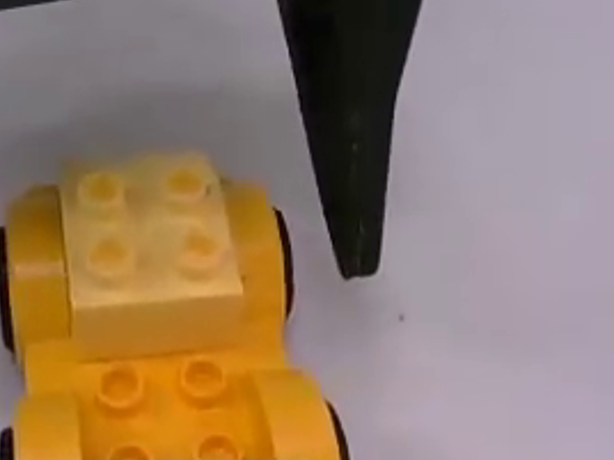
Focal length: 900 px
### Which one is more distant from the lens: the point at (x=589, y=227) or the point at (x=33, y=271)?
The point at (x=589, y=227)

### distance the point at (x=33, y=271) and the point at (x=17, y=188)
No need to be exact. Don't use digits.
Two inches

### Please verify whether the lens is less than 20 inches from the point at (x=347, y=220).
Yep

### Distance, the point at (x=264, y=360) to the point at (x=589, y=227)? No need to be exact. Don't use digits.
Four inches

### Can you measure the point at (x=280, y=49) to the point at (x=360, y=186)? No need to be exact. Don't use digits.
Four inches

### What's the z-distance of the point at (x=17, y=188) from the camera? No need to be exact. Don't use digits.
Nine inches

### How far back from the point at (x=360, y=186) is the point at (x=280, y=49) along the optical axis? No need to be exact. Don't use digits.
Four inches

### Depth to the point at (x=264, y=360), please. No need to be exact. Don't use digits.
Seven inches

